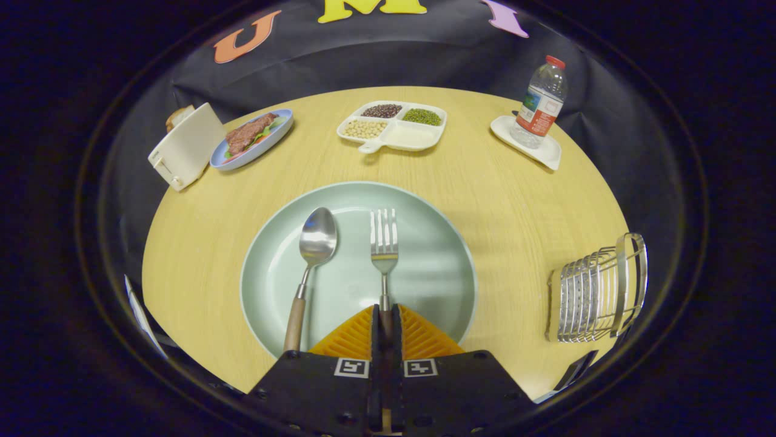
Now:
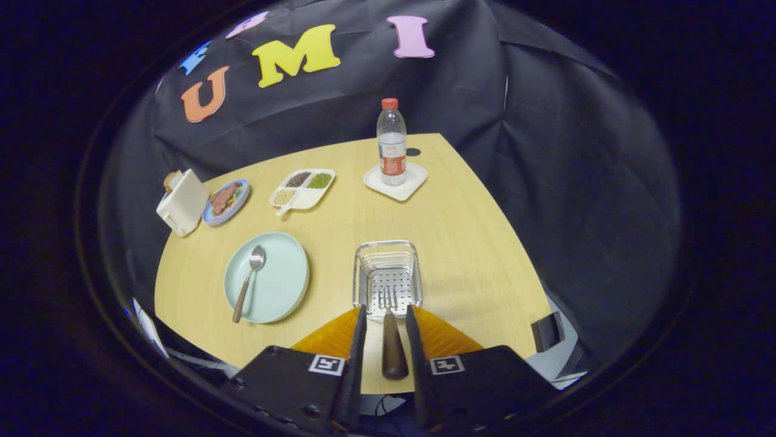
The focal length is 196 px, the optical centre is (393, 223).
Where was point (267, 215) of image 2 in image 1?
[330, 153]
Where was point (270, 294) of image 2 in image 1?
hidden
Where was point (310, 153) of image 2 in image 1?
[382, 90]
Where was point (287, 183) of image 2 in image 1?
[364, 113]
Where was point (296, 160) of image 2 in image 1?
[364, 95]
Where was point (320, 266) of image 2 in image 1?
[472, 257]
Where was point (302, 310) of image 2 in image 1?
hidden
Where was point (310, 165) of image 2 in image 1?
[392, 101]
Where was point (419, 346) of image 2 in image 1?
on the gripper
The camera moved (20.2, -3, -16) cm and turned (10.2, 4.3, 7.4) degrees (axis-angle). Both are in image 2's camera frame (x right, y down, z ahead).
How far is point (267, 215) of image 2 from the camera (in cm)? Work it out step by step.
In image 1: (330, 153)
Lens distortion: too large to triangulate
Estimated depth ≈ 43.1 cm
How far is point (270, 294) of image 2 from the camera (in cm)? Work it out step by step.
In image 1: hidden, so can't triangulate
Estimated depth ≈ 28.3 cm
